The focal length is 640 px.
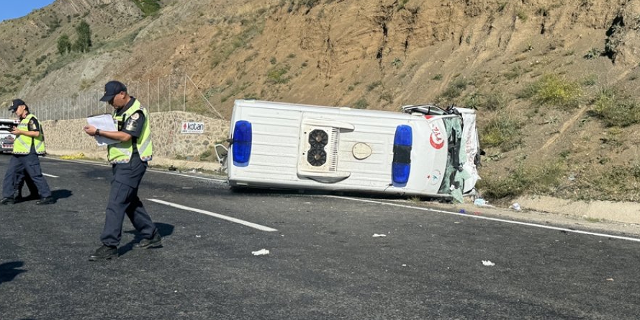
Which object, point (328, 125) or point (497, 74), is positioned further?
point (497, 74)

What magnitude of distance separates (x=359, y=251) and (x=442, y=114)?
7.37 meters

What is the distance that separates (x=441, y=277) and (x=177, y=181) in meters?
12.6

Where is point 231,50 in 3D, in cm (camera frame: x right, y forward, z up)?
(-545, 3992, 675)

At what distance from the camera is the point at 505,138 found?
1671 cm

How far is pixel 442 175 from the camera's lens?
13.4 metres

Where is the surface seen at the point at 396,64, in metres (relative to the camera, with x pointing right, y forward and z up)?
(3.27, 27.14, 4.08)

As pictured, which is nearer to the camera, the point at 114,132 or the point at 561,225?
the point at 114,132

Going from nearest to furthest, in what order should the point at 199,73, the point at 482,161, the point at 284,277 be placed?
the point at 284,277 → the point at 482,161 → the point at 199,73

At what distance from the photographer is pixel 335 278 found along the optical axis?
578 centimetres

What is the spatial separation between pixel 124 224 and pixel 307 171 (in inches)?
190

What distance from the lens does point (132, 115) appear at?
6.91 meters

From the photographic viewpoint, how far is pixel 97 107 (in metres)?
42.1

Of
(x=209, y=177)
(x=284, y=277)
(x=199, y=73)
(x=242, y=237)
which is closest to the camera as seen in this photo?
(x=284, y=277)

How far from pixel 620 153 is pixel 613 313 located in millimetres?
10223

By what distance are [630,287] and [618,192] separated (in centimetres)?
671

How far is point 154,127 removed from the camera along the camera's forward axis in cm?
3141

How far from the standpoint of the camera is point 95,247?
739 cm

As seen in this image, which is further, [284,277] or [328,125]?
[328,125]

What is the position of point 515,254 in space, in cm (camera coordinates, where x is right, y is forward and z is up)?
(218, 699, -104)

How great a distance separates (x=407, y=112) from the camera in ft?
47.7

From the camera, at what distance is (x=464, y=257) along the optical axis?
6790 millimetres

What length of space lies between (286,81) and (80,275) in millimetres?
27203
